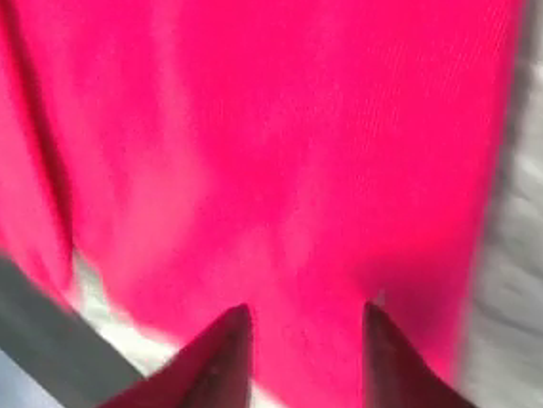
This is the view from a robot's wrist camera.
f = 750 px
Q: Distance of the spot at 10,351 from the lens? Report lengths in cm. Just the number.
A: 38
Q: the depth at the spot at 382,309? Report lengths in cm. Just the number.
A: 15
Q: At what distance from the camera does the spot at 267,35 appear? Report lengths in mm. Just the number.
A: 128
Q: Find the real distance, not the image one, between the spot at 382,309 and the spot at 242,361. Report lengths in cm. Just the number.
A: 3
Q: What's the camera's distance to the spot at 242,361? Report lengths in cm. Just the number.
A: 13
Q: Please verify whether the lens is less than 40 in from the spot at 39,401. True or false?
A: True.
